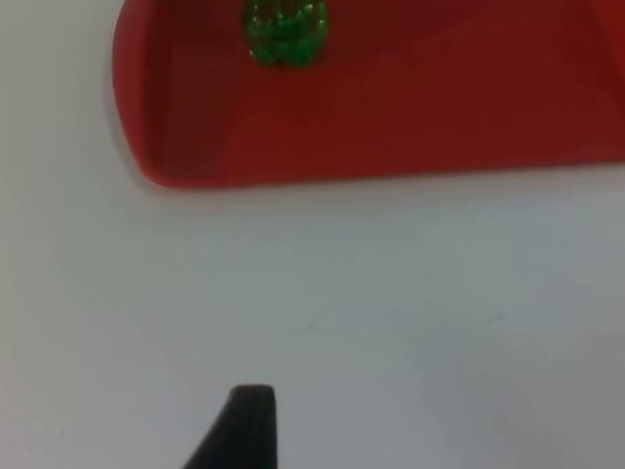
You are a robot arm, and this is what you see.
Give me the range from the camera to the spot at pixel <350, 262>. approx. 19.1 in
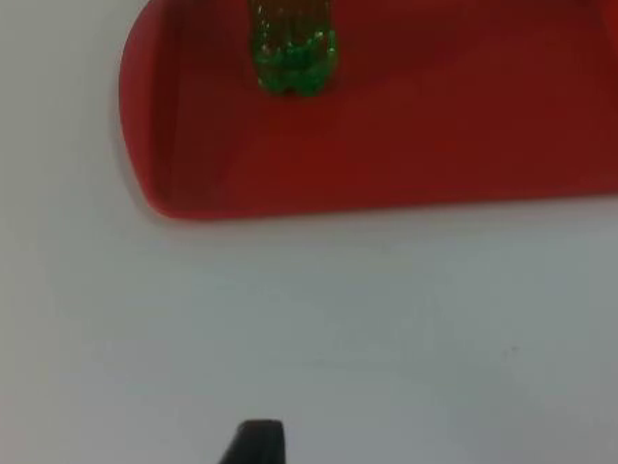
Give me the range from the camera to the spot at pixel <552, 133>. approx. 21.8 in
